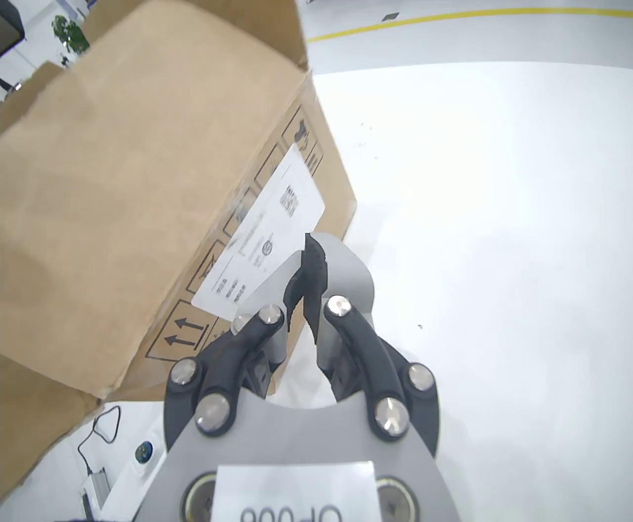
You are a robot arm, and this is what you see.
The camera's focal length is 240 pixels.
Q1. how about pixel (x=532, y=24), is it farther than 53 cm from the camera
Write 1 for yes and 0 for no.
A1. 1

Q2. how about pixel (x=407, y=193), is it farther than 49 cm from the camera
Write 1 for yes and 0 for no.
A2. 0

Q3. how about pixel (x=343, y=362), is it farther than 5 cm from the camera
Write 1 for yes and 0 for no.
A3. 1

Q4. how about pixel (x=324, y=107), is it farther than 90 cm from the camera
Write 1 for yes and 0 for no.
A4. 0

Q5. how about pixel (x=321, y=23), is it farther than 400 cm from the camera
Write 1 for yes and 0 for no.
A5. 0

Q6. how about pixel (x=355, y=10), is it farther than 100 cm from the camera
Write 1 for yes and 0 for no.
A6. 1

